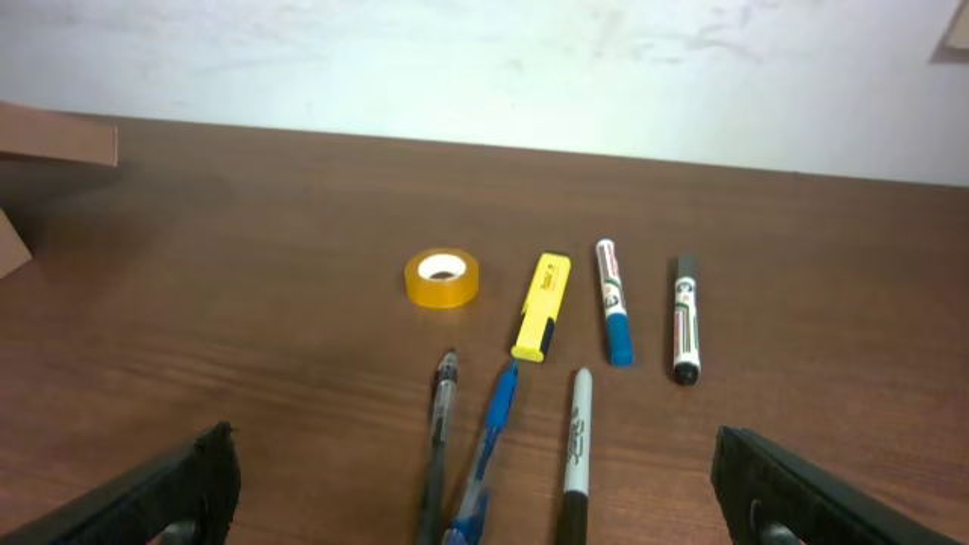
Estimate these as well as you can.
What distance is the yellow highlighter from the camera at, in centimeters? Leave out the unit.
36.2
What distance is the box at x=41, y=135 from the camera at, in centimeters? Leave out the unit.
35.3
What distance is the yellow tape roll from the camera at, in centimeters? Leave out the unit.
38.3
What distance is the blue-capped marker at x=613, y=300 from the camera at, in centimeters? Leave out the unit.
35.4
What distance is the black marker at x=580, y=429 from the camera at, in centimeters? Leave out the unit.
27.4
